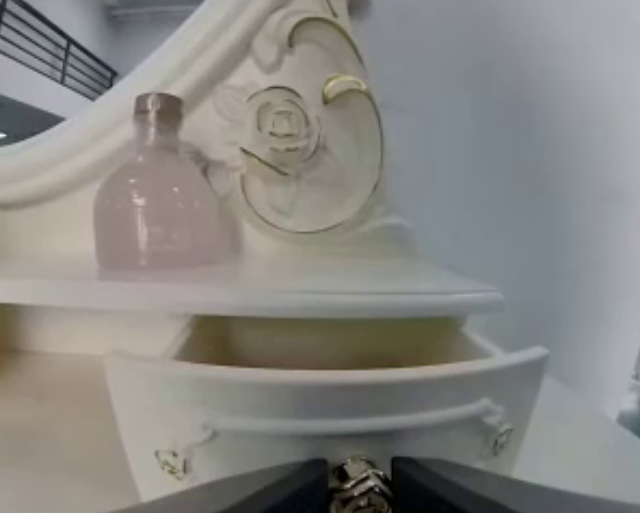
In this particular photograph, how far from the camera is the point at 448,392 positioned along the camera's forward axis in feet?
0.338

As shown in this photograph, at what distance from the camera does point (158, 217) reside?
0.183 m

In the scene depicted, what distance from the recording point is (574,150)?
1.061 feet

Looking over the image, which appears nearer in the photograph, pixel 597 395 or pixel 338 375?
pixel 338 375

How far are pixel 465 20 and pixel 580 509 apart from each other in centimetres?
40.8

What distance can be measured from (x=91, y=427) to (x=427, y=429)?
0.641 feet

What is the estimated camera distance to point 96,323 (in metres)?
0.253

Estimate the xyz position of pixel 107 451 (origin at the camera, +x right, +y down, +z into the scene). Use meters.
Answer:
(-0.122, 0.103, 0.148)

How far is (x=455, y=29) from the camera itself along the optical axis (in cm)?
29.4

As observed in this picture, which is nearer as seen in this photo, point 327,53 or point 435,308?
point 435,308

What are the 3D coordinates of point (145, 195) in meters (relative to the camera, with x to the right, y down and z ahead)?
(-0.100, -0.036, 0.181)

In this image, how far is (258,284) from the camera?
6.11 inches

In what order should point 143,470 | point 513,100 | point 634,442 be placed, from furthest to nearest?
point 513,100
point 634,442
point 143,470

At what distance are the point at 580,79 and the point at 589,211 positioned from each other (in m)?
0.169

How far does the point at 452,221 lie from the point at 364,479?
0.284 meters

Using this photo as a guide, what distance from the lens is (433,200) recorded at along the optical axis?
1.037 feet

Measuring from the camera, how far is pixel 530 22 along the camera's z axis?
11.69 inches

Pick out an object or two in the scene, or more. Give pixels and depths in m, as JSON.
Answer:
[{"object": "pink bottle", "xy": [161, 191], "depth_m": 0.185}, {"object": "drawer", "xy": [325, 395], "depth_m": 0.099}, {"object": "small metal knob", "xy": [360, 496], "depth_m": 0.088}]
